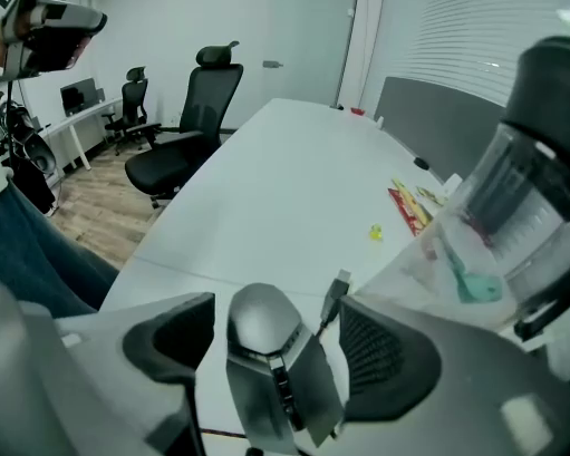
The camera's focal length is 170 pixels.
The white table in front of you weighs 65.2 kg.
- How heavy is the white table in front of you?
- The white table weighs 65.2 kg.
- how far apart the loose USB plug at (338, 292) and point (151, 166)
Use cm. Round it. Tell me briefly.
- From the loose USB plug at (338, 292) to point (151, 166) it is 108cm.
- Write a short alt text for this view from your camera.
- A gripper's view along a white office table, with black mesh chairs beside it.
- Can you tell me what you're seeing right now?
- I see a long white table in an office with a plug near my gripper, a clear container on the right, a few small colourful items further along, and black office chairs on a wood-look floor.
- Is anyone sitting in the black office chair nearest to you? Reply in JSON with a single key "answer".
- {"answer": "no"}
